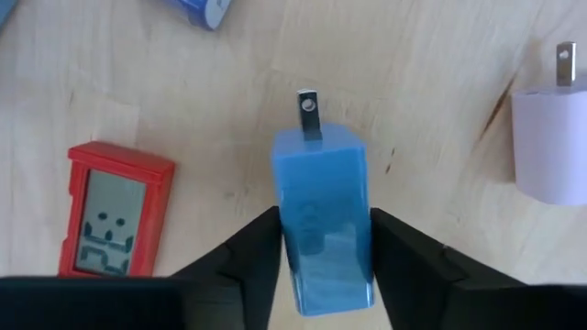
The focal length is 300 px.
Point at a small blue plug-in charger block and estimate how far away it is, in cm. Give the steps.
Position in the image: (323, 220)
Edge pixels: (279, 205), (368, 198)
Size in the image = √((368 − 279)² + (205 − 198)²) = 89 px
True size ≈ 2.7 cm
Depth = focal length × true size / size in the image = 300 × 2.7 / 89 = 9.1 cm
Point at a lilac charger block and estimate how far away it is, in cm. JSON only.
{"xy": [548, 137], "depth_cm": 10.8}
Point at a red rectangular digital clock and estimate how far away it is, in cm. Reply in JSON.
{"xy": [115, 213], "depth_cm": 11.8}
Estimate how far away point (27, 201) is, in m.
0.128
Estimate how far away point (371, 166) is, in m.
0.132
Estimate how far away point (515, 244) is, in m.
0.148
